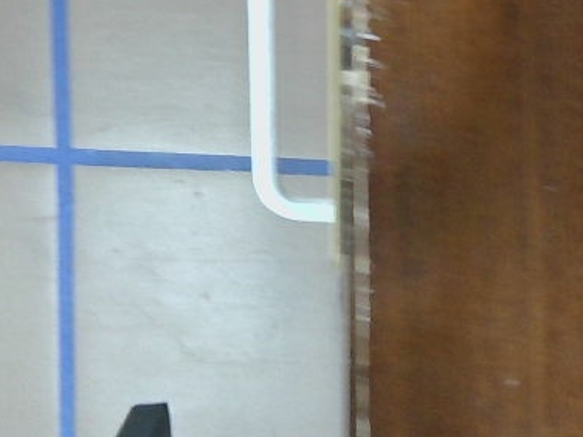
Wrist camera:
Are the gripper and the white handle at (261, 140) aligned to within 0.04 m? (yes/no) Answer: No.
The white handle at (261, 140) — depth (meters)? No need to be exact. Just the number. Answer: 0.44
